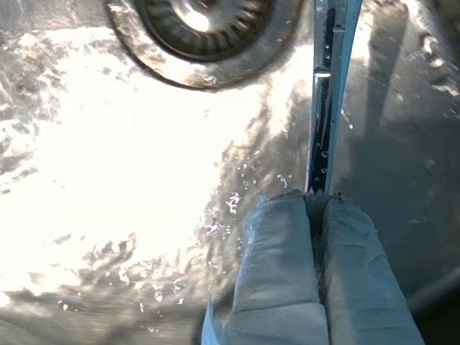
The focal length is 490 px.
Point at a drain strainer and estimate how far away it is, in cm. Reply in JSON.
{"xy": [202, 14], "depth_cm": 30.2}
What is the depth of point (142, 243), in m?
0.31
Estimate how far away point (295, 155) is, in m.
0.31
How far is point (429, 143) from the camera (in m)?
0.31
